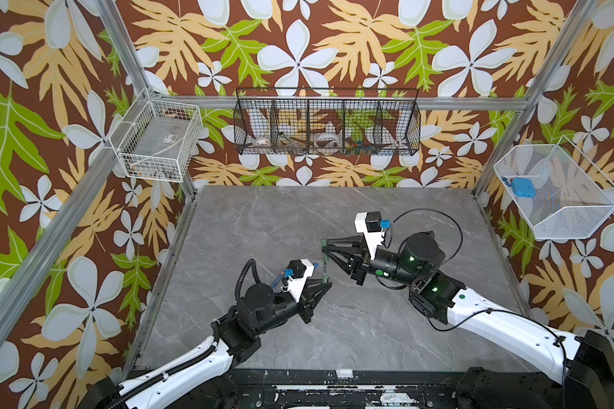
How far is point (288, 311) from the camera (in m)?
0.657
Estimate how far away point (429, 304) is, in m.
0.558
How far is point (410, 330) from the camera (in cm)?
87.6
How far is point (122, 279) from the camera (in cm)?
83.8
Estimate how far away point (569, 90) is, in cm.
81.2
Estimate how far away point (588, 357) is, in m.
0.457
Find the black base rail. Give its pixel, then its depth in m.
(266, 395), 0.770 m
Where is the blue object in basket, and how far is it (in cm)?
(522, 186), 87.3 cm
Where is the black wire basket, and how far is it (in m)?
(275, 122), 0.991 m
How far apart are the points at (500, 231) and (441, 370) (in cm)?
59.8
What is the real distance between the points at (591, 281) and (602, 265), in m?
0.053
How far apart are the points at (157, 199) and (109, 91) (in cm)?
36.2
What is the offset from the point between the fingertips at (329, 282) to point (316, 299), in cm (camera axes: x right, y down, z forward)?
-3.2, 3.5, -1.9
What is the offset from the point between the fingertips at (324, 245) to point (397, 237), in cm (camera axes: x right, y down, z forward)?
13.9, -2.2, -7.4
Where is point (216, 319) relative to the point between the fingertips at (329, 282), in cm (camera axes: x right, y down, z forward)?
-24.3, 5.9, -9.9
